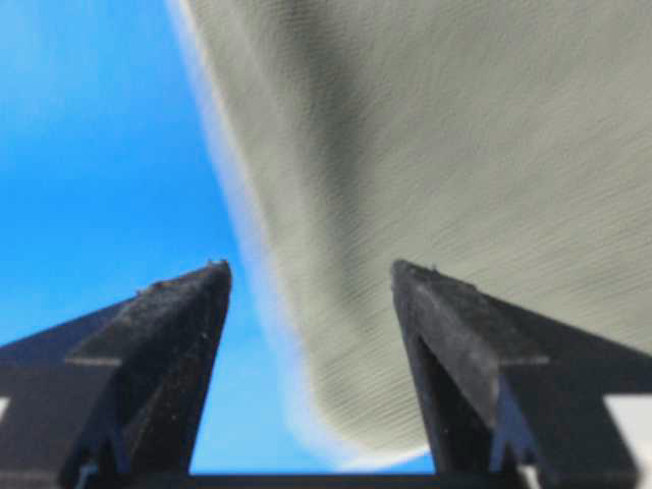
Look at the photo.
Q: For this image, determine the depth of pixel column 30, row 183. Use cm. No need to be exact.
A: Approximately 24 centimetres.
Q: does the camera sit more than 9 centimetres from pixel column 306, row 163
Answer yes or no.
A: Yes
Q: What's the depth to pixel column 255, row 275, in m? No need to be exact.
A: The camera is 0.23 metres from pixel column 255, row 275.
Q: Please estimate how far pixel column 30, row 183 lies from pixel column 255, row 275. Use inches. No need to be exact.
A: I'd say 3 inches.
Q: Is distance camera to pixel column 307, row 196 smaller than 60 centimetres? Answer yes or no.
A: Yes
